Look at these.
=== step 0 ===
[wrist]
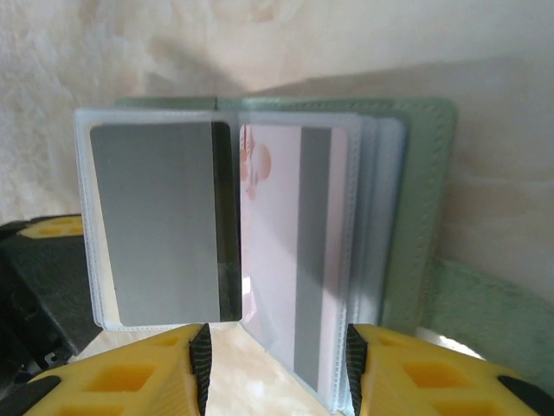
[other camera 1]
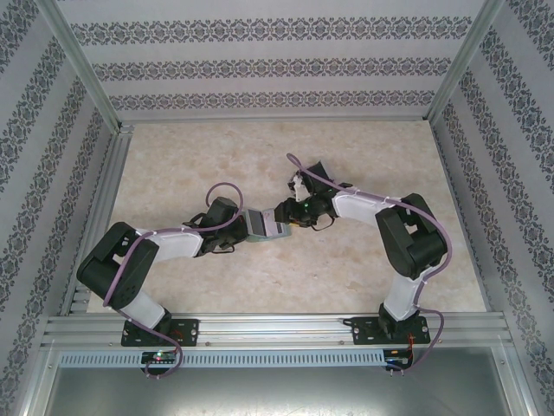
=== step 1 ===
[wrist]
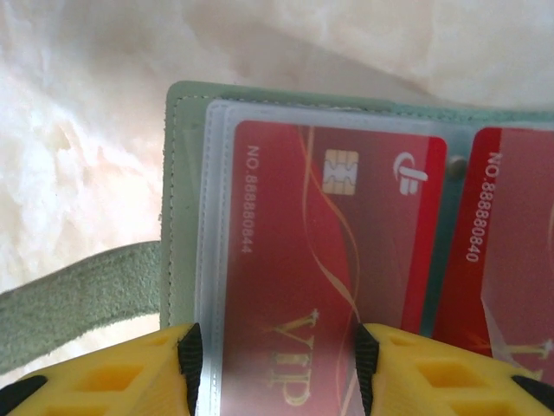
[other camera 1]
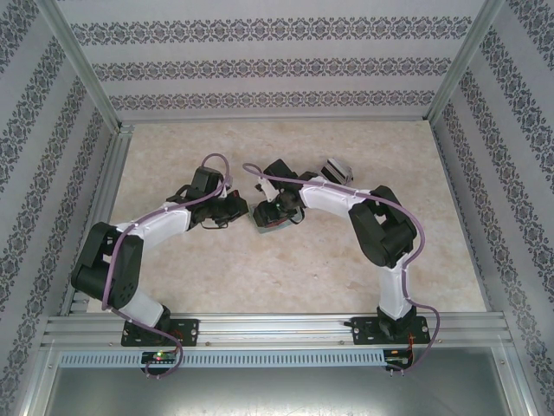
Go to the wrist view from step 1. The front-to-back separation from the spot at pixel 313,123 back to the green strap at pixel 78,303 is 70 mm.
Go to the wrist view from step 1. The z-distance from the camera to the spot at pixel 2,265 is 178 mm.
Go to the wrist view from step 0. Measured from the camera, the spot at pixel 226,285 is 136 mm away.
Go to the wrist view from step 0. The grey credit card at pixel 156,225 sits 132 mm from the camera.
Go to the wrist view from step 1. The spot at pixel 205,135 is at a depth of 86 mm.
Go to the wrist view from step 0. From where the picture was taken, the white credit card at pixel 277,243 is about 115 mm away.
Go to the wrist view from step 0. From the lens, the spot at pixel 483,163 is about 89 mm away.
